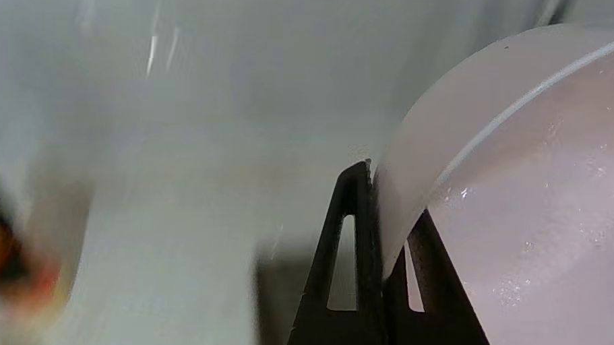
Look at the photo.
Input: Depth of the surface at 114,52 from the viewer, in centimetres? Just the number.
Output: 40.6
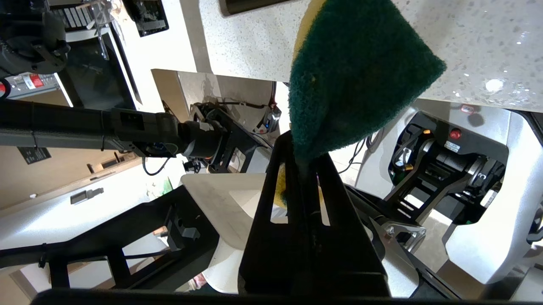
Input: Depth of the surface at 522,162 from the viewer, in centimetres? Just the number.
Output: 69.6
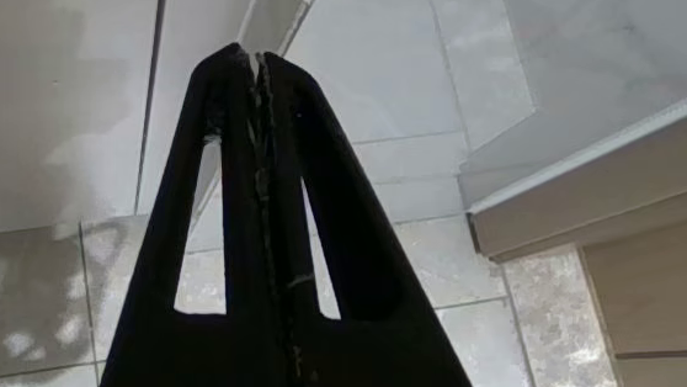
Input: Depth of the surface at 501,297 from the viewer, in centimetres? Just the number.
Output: 110.3
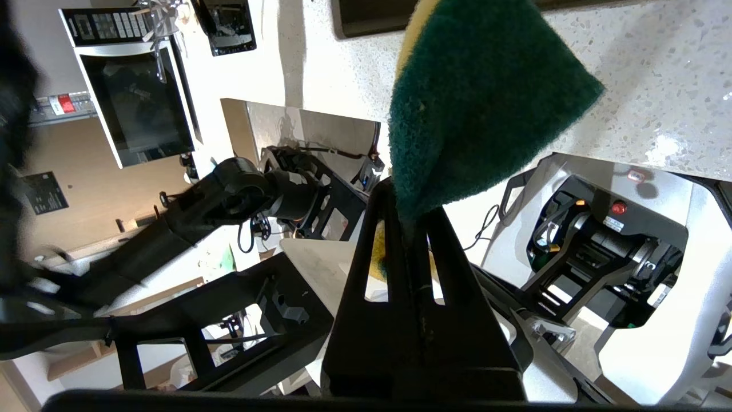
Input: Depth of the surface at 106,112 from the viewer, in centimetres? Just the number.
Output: 118.3
